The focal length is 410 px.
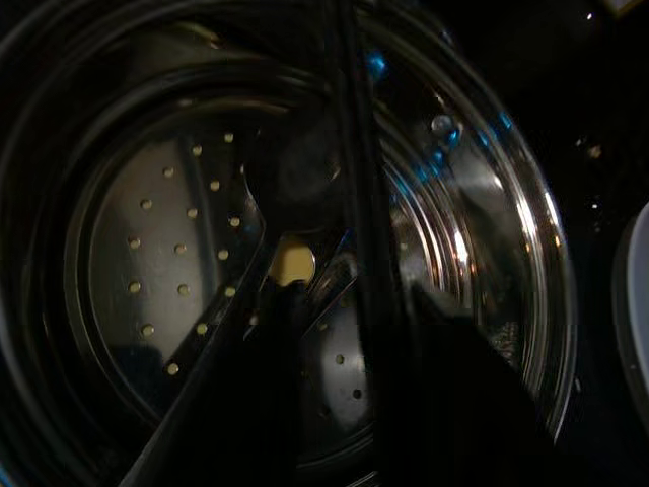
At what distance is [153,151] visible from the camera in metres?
0.180

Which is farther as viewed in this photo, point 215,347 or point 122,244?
point 122,244

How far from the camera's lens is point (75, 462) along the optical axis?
0.354 feet

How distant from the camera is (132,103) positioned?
0.168 metres

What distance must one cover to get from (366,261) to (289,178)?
78mm

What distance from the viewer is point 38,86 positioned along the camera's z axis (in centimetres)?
12.7

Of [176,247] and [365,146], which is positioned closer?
[365,146]

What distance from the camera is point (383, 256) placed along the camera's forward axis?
8.3 cm

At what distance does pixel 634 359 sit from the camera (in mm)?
243

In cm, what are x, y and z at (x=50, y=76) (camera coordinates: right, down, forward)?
(-8.7, -5.0, 13.0)

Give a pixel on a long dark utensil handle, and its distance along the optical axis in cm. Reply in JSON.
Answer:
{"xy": [355, 203], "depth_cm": 8.5}

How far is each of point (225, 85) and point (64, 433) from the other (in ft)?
0.461

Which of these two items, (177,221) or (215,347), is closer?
(215,347)

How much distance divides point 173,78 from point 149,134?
0.026 meters

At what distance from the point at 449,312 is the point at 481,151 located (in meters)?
0.133

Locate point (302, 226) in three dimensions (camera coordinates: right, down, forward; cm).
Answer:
(-0.8, -0.4, 14.8)

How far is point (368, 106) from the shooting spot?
9.1cm

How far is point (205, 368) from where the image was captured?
6.8 centimetres
